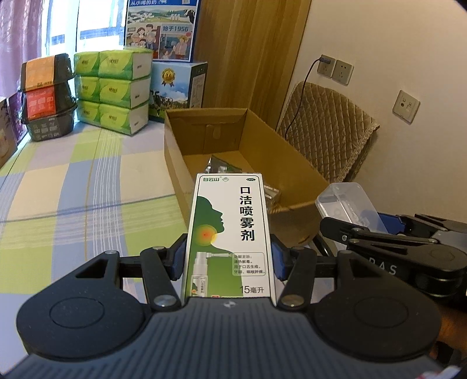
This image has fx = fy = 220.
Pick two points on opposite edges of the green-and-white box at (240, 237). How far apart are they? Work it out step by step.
Actual size ≈ 5.2 cm
Edge pixels: (188, 235), (269, 239)
Size in pixels = √((269 - 188)² + (239 - 235)²) = 81 px
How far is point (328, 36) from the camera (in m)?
0.68
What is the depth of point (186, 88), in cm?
57.8
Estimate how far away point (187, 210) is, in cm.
34.2
